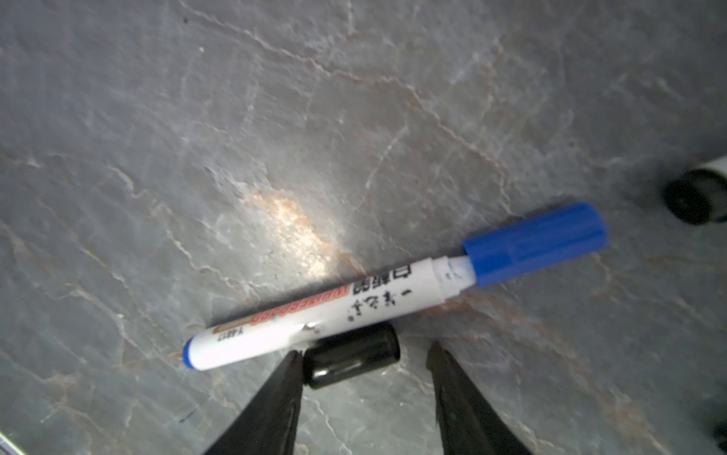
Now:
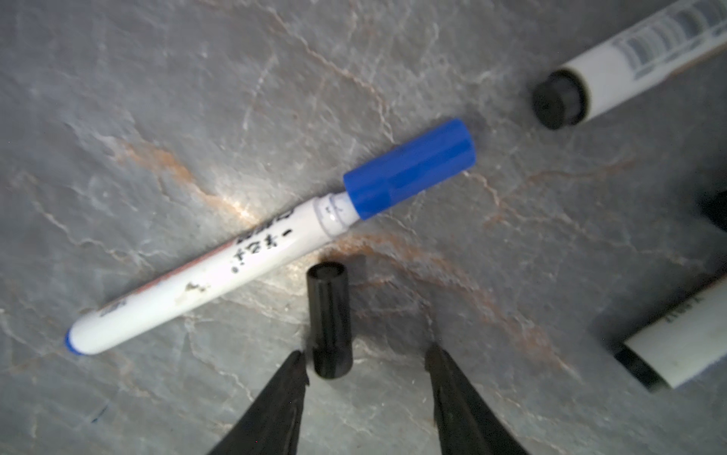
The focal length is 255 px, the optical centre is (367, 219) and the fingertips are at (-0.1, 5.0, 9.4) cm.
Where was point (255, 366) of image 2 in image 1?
[338, 396]
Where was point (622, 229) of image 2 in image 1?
out of view
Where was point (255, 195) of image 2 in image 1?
[365, 246]
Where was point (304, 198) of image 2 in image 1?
[415, 256]
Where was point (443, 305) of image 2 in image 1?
[535, 367]
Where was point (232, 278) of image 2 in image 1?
[346, 325]
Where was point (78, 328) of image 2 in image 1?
[196, 346]
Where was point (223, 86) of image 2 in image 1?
[353, 149]
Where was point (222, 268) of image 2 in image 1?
[339, 316]
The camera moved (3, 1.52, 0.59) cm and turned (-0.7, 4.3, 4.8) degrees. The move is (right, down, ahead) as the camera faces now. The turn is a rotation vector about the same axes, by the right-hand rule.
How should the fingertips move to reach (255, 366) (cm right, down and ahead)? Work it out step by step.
In image 1: (338, 396)
Lens distortion: small
Corrected for the turn = (338, 396) rotated by (0.7, -4.3, -4.8) degrees = (334, 396)
Shift in x = 334 - 255 = 79 px
Pixels from centre = 334 - 367 = -33 px
Depth = (focal length * move right - pixels from centre * move ahead) / shift = (255 * 3 - (-33) * 0.59) / 79 = (765 - (-19.47)) / 79 = 784.47 / 79 = 9.9 cm
Right of the camera ~ -4.4 cm
Down from the camera ~ 5.4 cm
From the fingertips = (right, down, depth) - fingertips = (-4.4, 5.4, 9.9) - (-0.1, 5.0, 9.4) = (-4.3, 0.4, 0.5) cm
Is that point where the fingertips would close? maybe
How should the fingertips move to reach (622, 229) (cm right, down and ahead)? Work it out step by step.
In image 1: out of view, so can't triangulate
Depth by eye ~ 7.9 cm
Right of the camera = (x - centre x) * depth / focal length = (622 - 367) * 7.9 / 255 = 7.9 cm
Down from the camera = (y - centre y) * depth / focal length = (229 - 219) * 7.9 / 255 = 0.3 cm
From the fingertips = (right, down, depth) - fingertips = (7.9, 0.3, 7.9) - (-0.1, 5.0, 9.4) = (8.0, -4.7, -1.5) cm
Is that point where the fingertips would close? no
